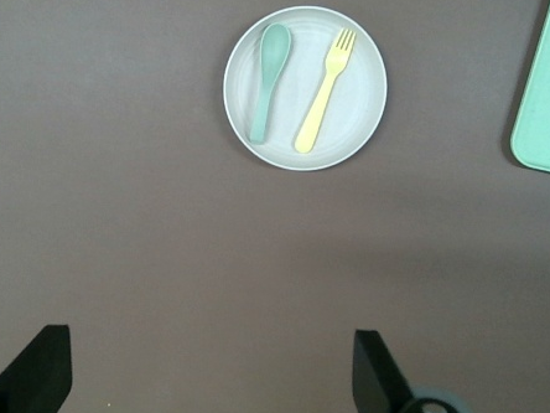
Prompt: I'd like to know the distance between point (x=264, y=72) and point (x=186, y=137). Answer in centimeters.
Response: 12.9

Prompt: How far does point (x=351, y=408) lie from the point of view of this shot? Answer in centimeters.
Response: 67.4

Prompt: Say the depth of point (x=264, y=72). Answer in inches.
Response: 23.2

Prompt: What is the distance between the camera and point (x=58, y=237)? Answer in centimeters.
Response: 62.7

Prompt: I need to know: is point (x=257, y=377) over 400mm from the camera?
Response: yes

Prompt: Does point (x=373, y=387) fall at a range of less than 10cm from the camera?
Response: no

